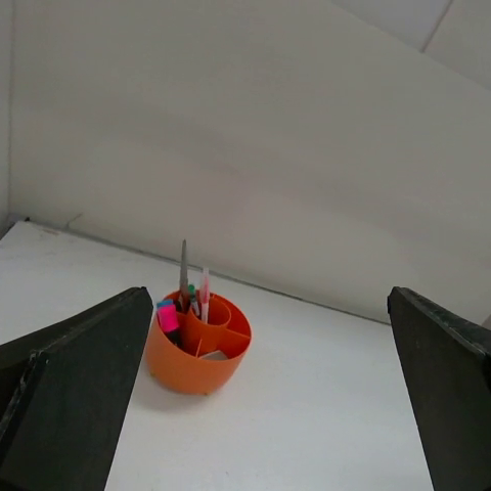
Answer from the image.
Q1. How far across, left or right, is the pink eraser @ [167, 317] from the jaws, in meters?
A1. That's 0.157 m left.

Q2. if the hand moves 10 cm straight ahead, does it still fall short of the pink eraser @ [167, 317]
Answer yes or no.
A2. Yes.

